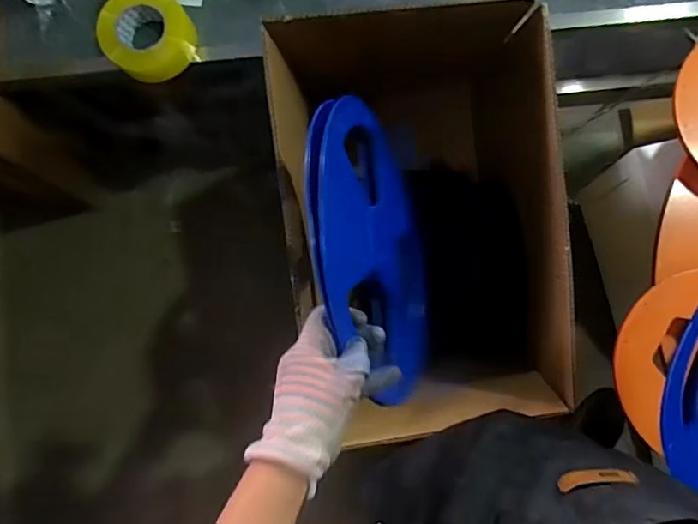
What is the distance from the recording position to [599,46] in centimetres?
120.7

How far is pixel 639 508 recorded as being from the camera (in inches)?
13.31

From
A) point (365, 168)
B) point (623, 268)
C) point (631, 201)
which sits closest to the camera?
point (365, 168)

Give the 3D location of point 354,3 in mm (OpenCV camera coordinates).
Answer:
(13, -432, 893)

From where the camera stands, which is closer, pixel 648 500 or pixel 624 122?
pixel 648 500

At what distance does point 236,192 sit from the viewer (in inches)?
50.72

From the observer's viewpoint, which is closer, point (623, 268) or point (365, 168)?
point (365, 168)

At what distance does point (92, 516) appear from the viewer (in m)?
1.43

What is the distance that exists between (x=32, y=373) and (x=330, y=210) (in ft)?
4.06

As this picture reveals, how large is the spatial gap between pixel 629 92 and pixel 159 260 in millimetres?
1207

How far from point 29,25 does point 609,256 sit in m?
1.14

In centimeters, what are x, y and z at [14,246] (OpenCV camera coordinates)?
(-78.8, -3.7, 136.4)

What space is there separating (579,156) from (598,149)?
0.05 m

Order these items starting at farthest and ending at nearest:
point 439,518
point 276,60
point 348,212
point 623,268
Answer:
point 623,268, point 276,60, point 348,212, point 439,518

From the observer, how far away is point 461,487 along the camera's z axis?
0.45 m

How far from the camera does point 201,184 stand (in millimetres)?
1287

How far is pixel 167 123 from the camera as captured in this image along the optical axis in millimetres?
1208

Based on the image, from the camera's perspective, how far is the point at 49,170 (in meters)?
1.25

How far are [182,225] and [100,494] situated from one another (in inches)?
28.18

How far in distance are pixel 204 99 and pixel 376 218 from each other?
2.377 ft

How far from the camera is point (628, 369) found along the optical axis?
685 mm

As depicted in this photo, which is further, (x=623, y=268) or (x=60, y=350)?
(x=60, y=350)

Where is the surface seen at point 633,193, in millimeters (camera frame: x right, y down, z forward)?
(497, -120, 879)
